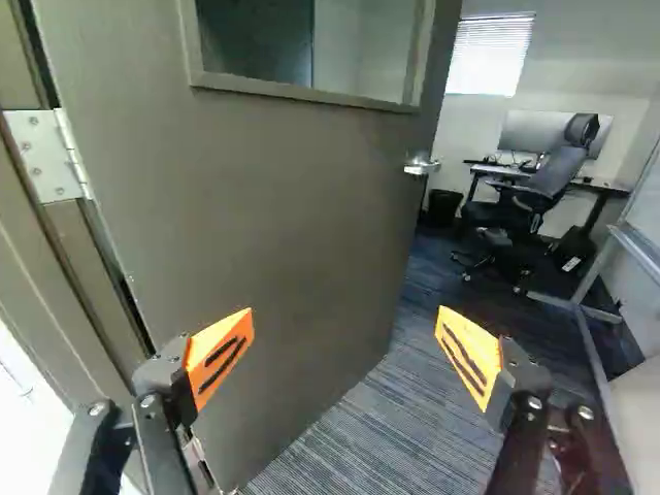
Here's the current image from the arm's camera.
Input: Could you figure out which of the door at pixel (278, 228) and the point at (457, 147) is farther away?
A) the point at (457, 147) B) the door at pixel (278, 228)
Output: A
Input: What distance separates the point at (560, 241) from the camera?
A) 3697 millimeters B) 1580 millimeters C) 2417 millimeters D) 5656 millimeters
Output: C
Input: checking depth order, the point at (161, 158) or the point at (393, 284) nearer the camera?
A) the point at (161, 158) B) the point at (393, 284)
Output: A
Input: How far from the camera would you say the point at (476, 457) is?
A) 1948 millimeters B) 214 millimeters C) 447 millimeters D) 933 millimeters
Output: D
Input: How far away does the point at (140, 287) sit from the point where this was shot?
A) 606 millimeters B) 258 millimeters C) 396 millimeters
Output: C
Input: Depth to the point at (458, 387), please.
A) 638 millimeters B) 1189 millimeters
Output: B
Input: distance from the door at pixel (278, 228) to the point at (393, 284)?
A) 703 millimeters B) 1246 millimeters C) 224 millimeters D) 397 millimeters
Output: A
